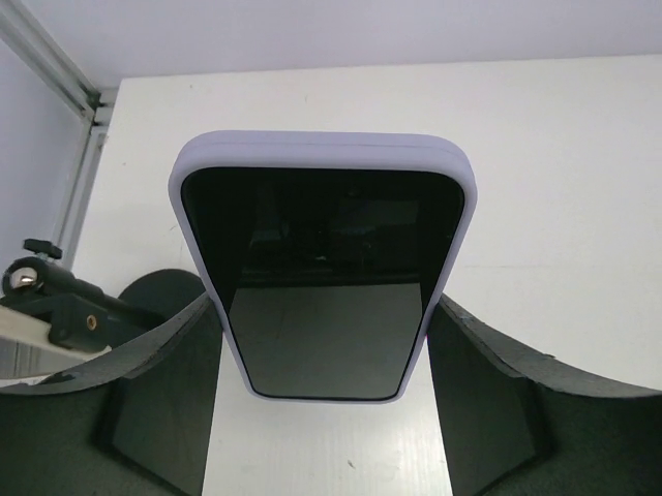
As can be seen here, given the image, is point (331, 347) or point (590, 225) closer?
point (331, 347)

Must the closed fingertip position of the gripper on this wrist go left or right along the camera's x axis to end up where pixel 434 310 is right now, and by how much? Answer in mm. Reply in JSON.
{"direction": "right", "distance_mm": 35}

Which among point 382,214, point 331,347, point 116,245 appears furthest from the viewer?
point 116,245

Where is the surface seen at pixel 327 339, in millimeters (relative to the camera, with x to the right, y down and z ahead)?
(-2, 31, 146)

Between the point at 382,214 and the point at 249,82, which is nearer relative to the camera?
the point at 382,214

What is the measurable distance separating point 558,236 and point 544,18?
9.32 inches

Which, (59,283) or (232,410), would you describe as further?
(232,410)

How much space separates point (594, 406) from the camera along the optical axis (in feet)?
0.17

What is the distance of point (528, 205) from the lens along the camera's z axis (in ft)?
1.35

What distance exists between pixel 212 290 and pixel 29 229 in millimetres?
453

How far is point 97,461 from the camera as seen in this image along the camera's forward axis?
2.57 inches

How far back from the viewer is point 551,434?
0.06 meters

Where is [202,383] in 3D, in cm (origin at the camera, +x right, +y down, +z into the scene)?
(-3.7, 3.6, 11.3)

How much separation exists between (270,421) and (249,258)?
28.3 centimetres

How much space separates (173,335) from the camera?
100 mm

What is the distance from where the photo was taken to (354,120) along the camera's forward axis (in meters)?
0.47

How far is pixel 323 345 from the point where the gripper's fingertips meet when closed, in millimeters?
17

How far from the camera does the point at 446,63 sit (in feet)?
1.60

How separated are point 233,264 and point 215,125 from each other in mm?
413

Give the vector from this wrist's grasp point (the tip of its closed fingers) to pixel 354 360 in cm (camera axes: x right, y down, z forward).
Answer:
(1.0, 2.4, 0.8)

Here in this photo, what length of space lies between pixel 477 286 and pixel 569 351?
9.6cm

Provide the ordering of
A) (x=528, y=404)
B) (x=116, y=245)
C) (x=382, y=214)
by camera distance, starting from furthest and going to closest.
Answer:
(x=116, y=245) → (x=382, y=214) → (x=528, y=404)

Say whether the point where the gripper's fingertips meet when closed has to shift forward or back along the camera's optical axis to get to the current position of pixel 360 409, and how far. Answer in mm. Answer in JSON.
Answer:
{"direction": "forward", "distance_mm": 203}

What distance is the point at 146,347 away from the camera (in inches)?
3.65

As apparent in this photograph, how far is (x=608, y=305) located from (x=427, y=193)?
36.3 centimetres

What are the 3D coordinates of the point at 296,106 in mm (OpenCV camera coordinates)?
(-44, -175, 481)

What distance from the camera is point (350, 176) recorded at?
93 mm
